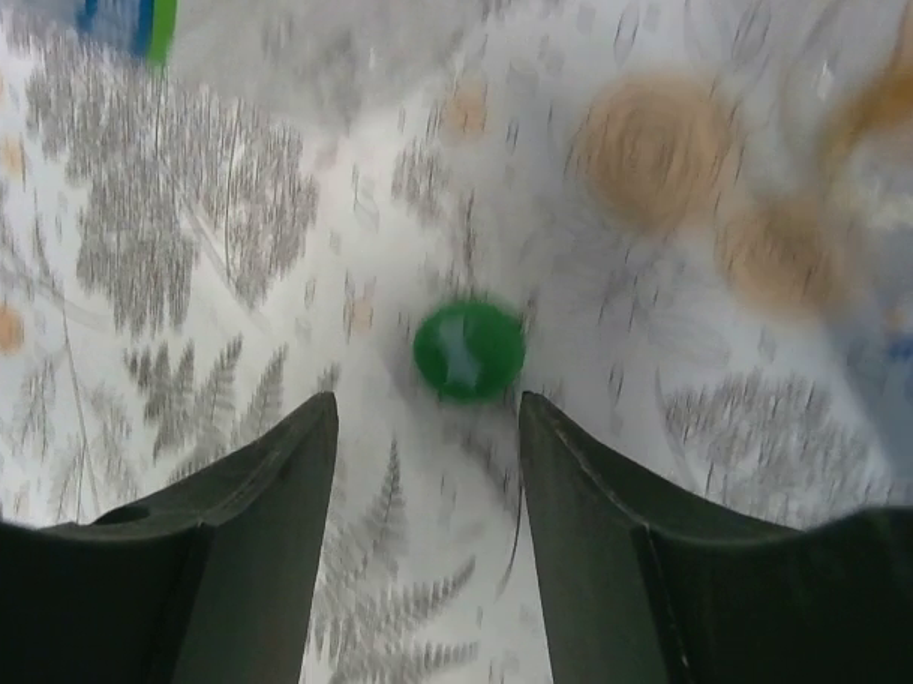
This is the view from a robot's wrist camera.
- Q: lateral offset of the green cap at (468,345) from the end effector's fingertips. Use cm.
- right: 1 cm
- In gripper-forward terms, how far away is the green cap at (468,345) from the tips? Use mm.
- 15 mm
